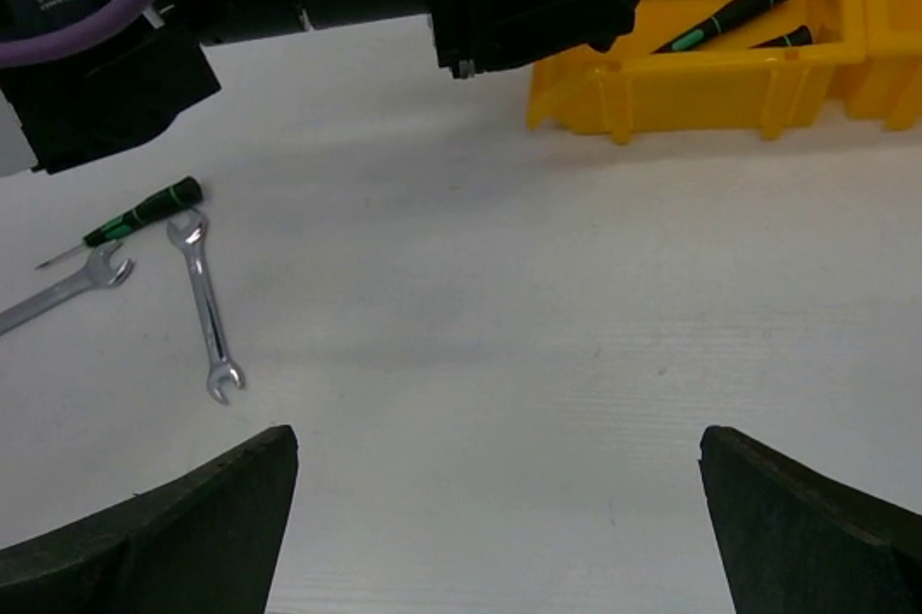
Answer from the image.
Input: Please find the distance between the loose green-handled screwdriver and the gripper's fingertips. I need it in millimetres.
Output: 437 mm
